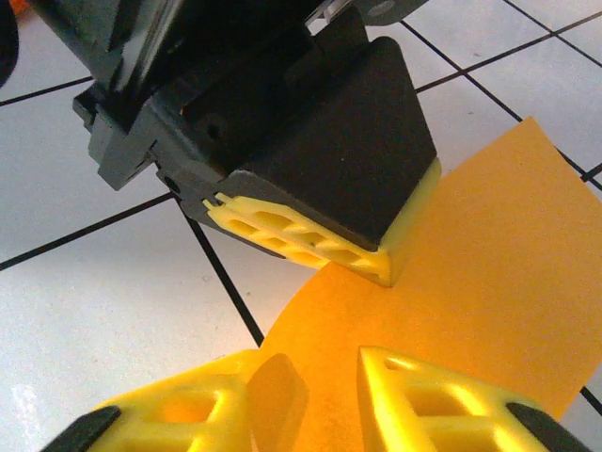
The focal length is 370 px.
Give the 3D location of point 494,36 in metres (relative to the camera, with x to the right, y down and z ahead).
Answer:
(0.143, -0.143, 0.271)

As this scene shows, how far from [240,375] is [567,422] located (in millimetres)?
141

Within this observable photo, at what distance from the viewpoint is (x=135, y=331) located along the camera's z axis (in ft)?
0.480

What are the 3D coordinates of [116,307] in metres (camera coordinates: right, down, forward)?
(-0.075, 0.032, 0.151)

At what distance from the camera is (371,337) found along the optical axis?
0.149 meters

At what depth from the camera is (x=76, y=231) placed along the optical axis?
166mm

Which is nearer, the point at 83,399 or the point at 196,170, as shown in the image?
the point at 196,170

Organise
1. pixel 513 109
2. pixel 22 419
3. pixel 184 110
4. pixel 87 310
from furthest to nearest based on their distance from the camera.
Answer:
pixel 513 109 → pixel 87 310 → pixel 22 419 → pixel 184 110

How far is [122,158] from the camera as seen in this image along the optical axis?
0.097 meters

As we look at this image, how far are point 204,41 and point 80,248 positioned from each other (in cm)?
12.4

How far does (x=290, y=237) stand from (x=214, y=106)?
42 millimetres

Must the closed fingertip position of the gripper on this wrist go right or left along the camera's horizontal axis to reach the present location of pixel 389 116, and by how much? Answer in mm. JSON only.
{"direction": "right", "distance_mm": 20}

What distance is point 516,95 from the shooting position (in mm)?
238

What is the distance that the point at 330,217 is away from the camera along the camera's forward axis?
0.080m

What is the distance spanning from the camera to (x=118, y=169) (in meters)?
0.106

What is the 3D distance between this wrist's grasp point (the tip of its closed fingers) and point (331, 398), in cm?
5.1

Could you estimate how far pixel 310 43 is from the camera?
0.087 m

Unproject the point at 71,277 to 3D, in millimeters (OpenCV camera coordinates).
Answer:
(-97, 20, 156)

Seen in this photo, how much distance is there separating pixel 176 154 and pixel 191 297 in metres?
0.093

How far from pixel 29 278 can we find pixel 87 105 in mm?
99

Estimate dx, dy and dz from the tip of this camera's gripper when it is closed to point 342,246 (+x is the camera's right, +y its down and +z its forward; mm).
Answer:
(9, -30, 2)

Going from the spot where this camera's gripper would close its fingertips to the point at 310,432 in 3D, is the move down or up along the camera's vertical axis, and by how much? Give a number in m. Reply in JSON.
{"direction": "down", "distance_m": 0.036}

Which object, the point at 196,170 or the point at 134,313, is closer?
the point at 196,170

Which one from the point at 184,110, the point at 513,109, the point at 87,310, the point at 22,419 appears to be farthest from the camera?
the point at 513,109

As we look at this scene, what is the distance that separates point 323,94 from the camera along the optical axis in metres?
0.084

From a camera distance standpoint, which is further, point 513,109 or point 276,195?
point 513,109

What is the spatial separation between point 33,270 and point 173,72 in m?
0.127
